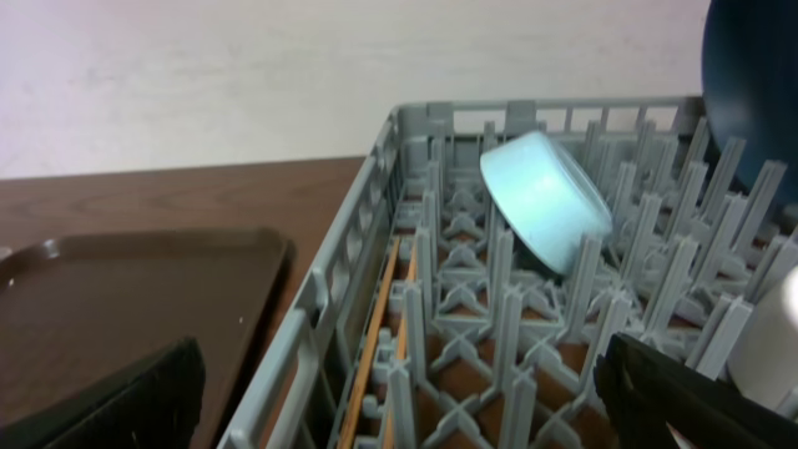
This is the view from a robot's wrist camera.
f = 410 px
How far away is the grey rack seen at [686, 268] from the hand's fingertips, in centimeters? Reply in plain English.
Distance from the claw tips to the grey rack seen at [686, 268] is estimated at 23.3 cm.
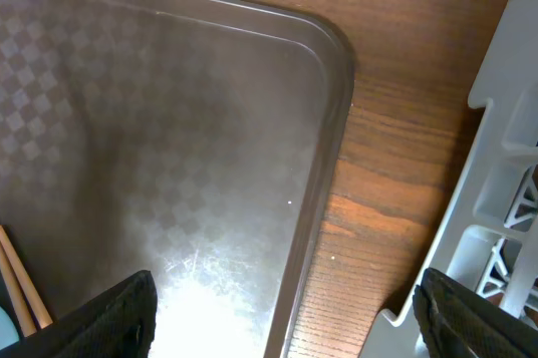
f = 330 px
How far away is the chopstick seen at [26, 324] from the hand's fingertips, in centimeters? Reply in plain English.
Distance from the claw tips to the chopstick seen at [26, 324] is estimated at 25.1 cm.
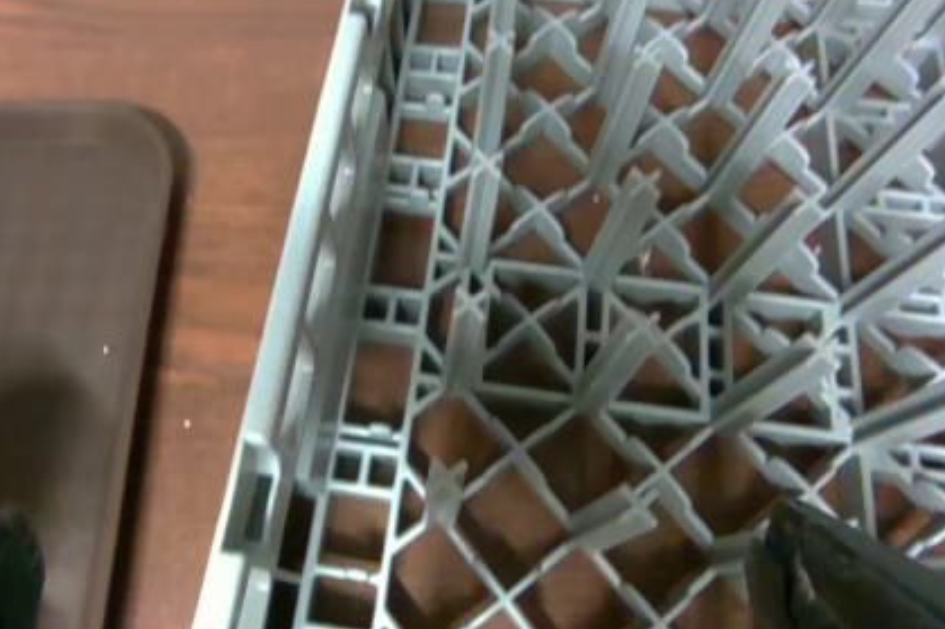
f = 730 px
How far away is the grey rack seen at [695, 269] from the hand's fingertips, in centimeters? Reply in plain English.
Distance from the claw tips to the grey rack seen at [695, 269] is estimated at 25.5 cm.
